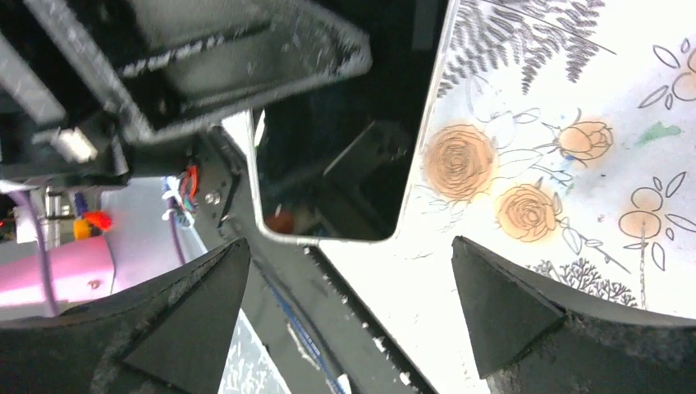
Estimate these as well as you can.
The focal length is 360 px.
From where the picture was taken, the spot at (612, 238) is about 14.3 cm away.
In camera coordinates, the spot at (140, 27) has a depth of 10.9 cm.
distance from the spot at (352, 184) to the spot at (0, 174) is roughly 27.7 cm
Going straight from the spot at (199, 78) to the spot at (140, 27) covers 2.2 cm.
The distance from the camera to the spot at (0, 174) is 25.9 cm.
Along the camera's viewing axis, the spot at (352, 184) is 16.3 cm out.
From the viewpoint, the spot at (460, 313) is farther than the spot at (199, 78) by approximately 7.2 cm.
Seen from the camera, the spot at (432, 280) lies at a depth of 20.3 cm.
